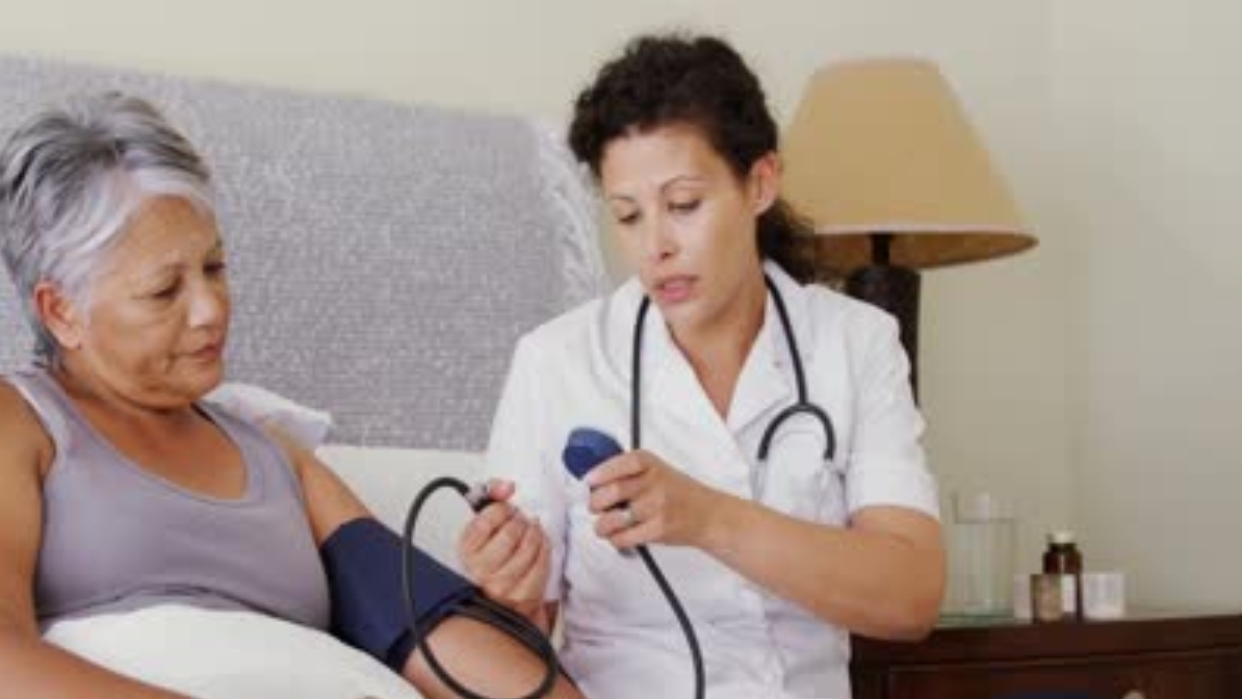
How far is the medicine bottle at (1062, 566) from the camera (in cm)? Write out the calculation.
Opposite edges: (1065, 529), (1065, 614)
Actual size ≈ 11.0 cm
Size in pixels = 614 − 529 = 85 px
Focal length ≈ 1770 px
Depth = focal length × actual size / size in pixels = 1770 × 11.0 / 85 = 229.1 cm
